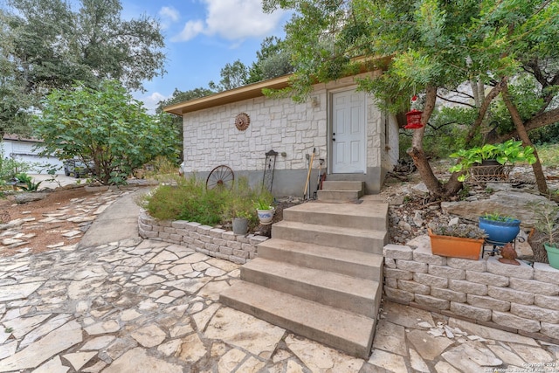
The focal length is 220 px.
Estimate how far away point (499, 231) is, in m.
1.969
